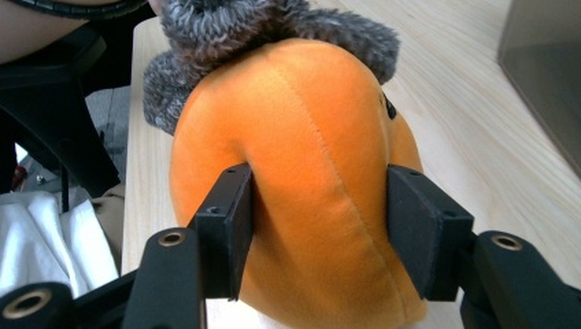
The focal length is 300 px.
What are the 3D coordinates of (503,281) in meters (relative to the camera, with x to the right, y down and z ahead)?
(0.039, 0.021, 0.054)

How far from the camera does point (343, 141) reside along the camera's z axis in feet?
0.287

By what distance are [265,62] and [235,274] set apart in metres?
0.064

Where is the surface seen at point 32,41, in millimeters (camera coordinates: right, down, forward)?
(-259, -123, 297)

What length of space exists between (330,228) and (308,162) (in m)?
0.021

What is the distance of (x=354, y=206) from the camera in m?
0.088

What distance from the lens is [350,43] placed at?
0.129 m

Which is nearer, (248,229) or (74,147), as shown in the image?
(248,229)

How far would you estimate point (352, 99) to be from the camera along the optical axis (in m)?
0.090

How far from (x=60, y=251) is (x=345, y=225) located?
317 millimetres

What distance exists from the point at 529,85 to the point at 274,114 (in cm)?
24.8

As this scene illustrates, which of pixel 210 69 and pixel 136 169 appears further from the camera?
pixel 136 169

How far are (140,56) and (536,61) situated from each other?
1.412ft

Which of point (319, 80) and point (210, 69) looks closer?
point (319, 80)

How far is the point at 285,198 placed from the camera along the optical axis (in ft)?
0.294

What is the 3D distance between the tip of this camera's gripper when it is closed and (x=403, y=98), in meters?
0.196

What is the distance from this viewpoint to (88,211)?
1.102 feet

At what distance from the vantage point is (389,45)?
13.5cm

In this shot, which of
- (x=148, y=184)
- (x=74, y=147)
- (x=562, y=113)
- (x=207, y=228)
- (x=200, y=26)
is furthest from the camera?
(x=74, y=147)

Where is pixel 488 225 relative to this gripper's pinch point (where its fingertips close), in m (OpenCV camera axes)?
(0.116, 0.032, 0.073)

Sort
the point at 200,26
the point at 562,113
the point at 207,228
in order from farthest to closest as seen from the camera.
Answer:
the point at 562,113 → the point at 200,26 → the point at 207,228

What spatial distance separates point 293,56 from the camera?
0.094 metres

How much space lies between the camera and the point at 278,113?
0.089 meters

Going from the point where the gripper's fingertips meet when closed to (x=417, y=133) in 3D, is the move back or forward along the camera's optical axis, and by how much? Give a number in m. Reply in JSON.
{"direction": "forward", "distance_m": 0.129}

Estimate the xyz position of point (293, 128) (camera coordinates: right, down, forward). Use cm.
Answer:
(0.1, -1.1, 8.8)

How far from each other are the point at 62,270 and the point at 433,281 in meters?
0.327

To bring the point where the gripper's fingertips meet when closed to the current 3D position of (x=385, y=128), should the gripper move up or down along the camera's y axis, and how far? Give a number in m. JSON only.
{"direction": "up", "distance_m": 0.019}
